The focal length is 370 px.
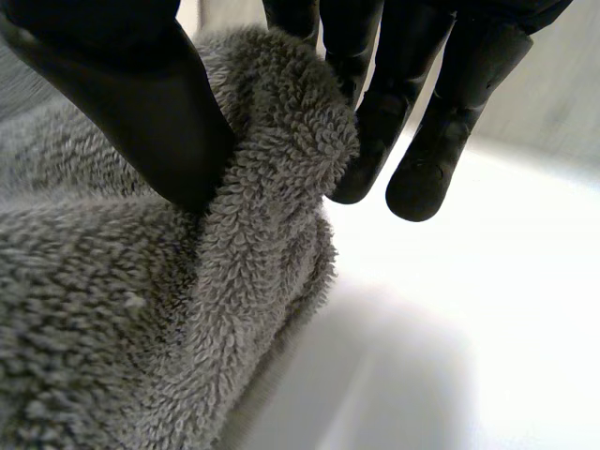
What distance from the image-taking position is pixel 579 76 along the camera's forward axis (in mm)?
518

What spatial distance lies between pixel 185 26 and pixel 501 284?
0.872 m

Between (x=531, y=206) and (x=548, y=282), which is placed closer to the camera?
(x=548, y=282)

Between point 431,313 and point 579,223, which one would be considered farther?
point 579,223

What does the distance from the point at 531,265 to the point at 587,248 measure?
0.258 feet

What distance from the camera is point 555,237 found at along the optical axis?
1.169ft

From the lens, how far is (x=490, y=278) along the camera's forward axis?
11.81 inches

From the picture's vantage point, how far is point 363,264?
31.1cm

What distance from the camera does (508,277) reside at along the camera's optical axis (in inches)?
11.91

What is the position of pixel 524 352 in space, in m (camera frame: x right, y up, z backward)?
(0.157, -0.090, -0.252)

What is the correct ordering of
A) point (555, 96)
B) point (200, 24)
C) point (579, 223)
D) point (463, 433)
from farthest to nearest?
point (200, 24), point (555, 96), point (579, 223), point (463, 433)

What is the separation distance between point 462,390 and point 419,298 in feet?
0.231

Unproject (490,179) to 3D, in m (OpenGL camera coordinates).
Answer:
(0.253, 0.055, -0.479)

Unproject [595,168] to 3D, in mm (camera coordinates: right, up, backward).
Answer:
(445, 80, -544)

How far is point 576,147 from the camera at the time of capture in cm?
54.9

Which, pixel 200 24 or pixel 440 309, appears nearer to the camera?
pixel 440 309

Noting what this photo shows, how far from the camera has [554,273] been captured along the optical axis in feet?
1.004

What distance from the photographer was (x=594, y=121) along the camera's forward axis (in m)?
0.526

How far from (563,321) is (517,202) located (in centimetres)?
18.5

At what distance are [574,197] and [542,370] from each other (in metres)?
0.302

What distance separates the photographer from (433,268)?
308mm

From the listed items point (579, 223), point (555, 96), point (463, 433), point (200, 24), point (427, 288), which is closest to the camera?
point (463, 433)

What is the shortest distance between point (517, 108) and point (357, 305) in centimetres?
48.5
